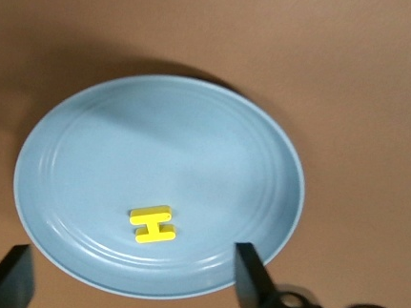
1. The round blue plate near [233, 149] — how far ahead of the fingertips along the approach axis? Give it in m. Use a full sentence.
Looking down the gripper's axis, the fingertips are behind the round blue plate near [233, 149] by 0.089 m.
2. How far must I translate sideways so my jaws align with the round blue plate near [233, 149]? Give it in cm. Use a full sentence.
Centering the tool tip on the round blue plate near [233, 149] calls for a sideways translation of 6.2 cm to the right.
